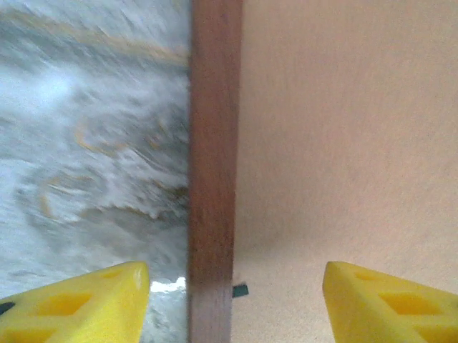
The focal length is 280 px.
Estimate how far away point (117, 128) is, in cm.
9.5
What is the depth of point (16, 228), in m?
0.10
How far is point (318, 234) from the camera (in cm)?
12.0
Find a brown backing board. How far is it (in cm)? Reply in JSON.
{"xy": [217, 18], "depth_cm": 9.1}
